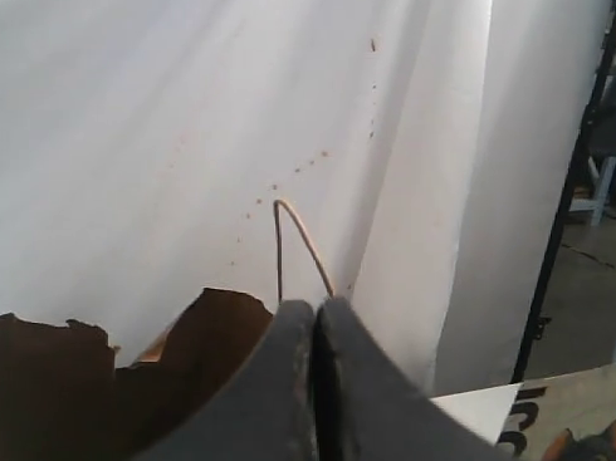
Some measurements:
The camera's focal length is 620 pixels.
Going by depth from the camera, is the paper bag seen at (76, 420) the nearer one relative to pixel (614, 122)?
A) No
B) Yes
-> B
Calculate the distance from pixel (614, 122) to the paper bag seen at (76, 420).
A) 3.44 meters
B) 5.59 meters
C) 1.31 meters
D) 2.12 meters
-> C
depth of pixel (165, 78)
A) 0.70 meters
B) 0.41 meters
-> A
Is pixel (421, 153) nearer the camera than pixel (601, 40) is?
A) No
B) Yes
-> B
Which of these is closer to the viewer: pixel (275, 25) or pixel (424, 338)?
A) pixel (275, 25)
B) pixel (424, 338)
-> A
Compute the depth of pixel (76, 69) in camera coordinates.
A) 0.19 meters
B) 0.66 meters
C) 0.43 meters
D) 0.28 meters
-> B
